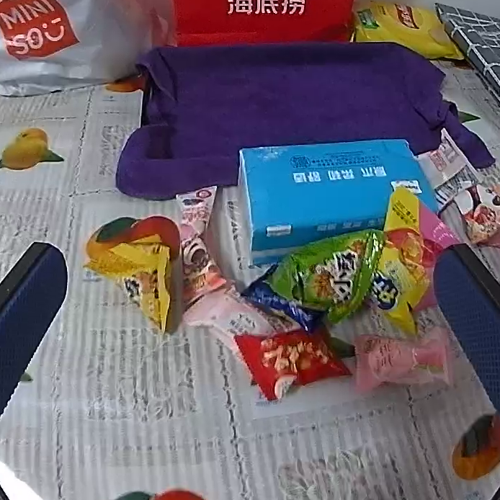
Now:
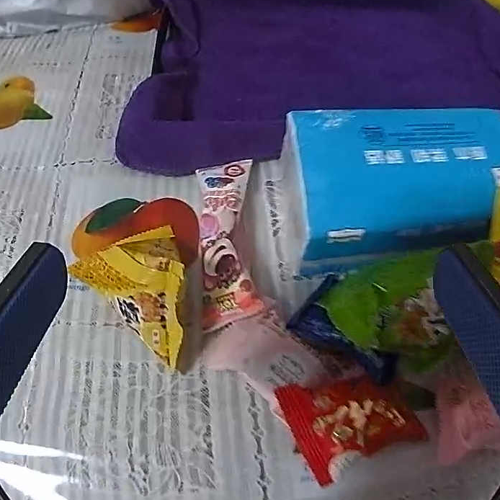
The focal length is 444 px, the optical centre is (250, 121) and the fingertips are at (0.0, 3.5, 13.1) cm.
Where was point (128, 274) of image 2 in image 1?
[132, 259]
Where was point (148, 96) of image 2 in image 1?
[138, 142]
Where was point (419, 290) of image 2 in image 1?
[326, 260]
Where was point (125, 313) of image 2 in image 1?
[129, 289]
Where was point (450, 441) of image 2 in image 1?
[365, 375]
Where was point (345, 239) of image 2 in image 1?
[278, 233]
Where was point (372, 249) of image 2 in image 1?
[301, 241]
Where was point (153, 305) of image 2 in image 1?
[149, 280]
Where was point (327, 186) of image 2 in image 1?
[265, 198]
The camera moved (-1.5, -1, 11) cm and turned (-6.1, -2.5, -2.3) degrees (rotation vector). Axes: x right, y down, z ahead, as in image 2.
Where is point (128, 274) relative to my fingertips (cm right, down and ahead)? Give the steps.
Same point in image 1: (132, 259)
Lens distortion: large, but it mostly cancels out here
With the camera's turn undone = (132, 259) rotated by (6.1, 2.5, 2.3) degrees = (151, 203)
Shift in y = 203 − 274 = -71 px
Pixels from centre = 203 − 121 = 82 px
Depth = (focal length × move down − pixels from centre × move ahead) / shift = (444 × (-1) − 82 × 11) / (-71) = (-444 − 902) / (-71) = -1346 / (-71) = 19.0 cm
Right of the camera ≈ -5.6 cm
Down from the camera ≈ 7.1 cm
Offset = (right, down, depth) − fingertips = (-5.6, 7.1, 19.0) − (0.0, 3.5, 13.1) = (-5.6, 3.6, 5.9) cm
Between the fingers? no
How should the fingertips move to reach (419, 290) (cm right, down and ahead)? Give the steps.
Same point in image 1: (326, 260)
Lens distortion: too large to triangulate
Depth ≈ 17.5 cm
Right of the camera ≈ 7.4 cm
Down from the camera ≈ 7.5 cm
Offset = (right, down, depth) − fingertips = (7.4, 7.5, 17.5) − (0.0, 3.5, 13.1) = (7.4, 4.0, 4.4) cm
Between the fingers? no
